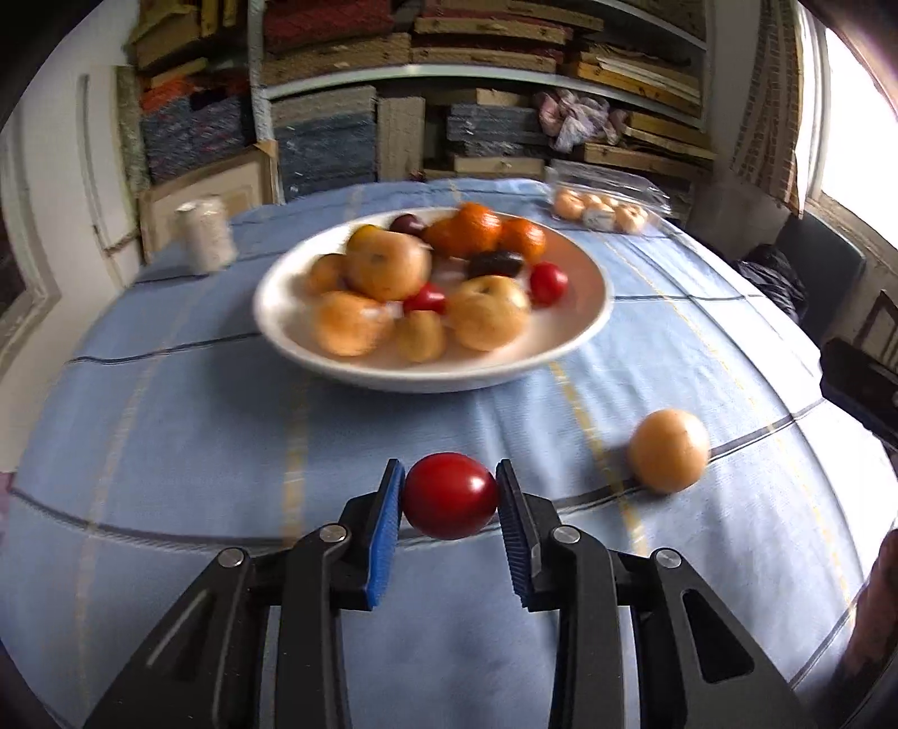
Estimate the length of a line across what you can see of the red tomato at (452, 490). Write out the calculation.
Real size ~ 3.0 cm
Edges: (440, 540), (461, 453)
Apparent size = sqrt((461 - 440)**2 + (540 - 453)**2) = 89 px
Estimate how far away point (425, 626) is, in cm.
11.1
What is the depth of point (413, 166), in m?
1.144
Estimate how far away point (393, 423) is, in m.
0.181
